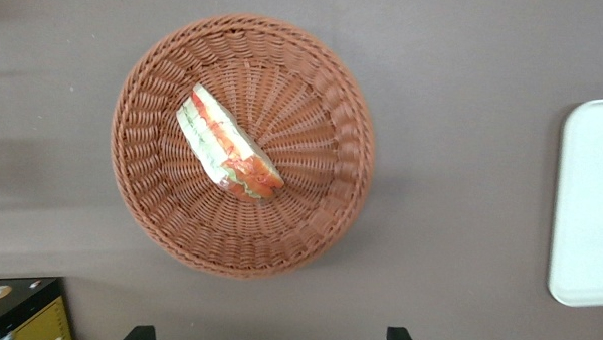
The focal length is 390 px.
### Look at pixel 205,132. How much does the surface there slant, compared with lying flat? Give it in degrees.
48

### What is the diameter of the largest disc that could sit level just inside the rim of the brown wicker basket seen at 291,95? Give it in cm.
27.3

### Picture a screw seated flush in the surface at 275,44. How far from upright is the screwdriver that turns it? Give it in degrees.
59

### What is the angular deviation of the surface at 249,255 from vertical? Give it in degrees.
30

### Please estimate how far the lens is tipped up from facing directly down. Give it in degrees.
9

